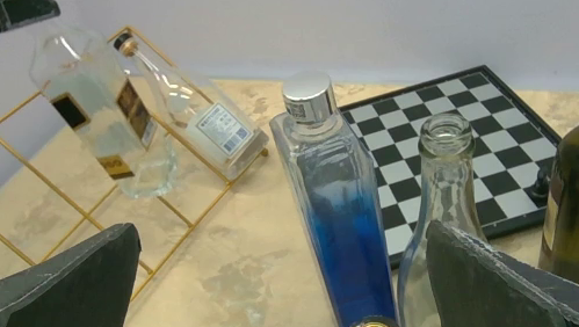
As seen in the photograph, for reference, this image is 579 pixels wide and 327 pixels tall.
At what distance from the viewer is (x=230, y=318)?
1.915 ft

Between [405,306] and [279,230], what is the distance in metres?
0.28

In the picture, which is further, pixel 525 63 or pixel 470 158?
pixel 525 63

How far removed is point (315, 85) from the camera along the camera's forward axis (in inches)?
13.27

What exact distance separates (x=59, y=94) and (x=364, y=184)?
293mm

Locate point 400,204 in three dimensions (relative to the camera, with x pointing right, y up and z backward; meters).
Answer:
(0.138, -0.051, -0.627)

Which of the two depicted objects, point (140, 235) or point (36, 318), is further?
point (140, 235)

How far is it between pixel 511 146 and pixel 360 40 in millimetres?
321

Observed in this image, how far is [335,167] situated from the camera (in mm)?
352

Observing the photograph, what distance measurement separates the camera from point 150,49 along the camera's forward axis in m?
0.73

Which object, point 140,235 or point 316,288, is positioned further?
point 140,235

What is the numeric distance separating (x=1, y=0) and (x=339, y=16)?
0.56 m

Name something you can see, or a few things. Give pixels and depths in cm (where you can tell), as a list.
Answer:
- clear wine bottle (107,117)
- standing blue bottle (345,211): 37.6 cm

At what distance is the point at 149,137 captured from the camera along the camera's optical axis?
55.4cm

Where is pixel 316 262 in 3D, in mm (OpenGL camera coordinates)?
(23, -84, -428)

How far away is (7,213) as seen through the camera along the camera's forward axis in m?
0.83

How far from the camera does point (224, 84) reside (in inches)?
38.47

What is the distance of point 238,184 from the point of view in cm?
75.3
